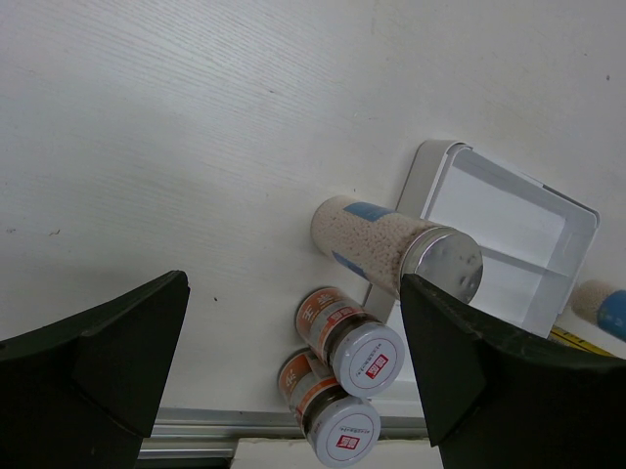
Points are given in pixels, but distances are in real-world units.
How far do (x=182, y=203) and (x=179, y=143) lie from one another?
0.156 ft

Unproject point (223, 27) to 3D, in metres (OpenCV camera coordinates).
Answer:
(-0.062, -0.160, 0.289)

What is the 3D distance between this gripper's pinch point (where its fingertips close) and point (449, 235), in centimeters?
12.4

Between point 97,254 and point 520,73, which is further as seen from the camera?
point 520,73

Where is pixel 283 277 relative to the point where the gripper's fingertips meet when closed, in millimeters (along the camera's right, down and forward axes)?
(-16, 20, 210)

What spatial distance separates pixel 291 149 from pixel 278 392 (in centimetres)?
24.1

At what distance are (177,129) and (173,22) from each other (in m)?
0.075

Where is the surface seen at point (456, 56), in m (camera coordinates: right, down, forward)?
(0.149, -0.180, 0.376)

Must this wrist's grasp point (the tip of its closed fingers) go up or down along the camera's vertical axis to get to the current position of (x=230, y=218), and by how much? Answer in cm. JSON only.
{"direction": "up", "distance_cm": 3.4}

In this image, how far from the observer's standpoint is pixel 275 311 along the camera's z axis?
1.199ft

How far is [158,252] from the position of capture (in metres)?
0.310

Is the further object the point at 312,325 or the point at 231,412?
the point at 231,412

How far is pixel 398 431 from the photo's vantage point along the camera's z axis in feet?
1.569

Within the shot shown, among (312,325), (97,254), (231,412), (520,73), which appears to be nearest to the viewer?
(97,254)

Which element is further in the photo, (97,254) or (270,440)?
(270,440)

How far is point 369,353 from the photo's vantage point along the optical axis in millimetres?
300

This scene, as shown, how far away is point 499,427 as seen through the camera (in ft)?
0.238

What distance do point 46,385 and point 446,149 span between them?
1.134 feet

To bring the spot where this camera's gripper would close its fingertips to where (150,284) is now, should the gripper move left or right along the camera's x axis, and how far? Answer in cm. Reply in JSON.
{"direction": "left", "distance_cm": 4.6}

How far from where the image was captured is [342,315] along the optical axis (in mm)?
324

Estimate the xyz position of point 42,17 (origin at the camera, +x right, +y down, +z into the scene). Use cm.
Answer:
(-17.0, -14.3, 24.6)

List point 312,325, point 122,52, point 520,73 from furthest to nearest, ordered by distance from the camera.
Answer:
point 520,73 → point 312,325 → point 122,52

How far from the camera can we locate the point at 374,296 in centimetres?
39.1

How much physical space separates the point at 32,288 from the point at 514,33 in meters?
0.505

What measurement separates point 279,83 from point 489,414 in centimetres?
29.5

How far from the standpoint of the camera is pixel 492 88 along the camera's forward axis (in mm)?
404

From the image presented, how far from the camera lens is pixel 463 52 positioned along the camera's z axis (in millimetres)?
379
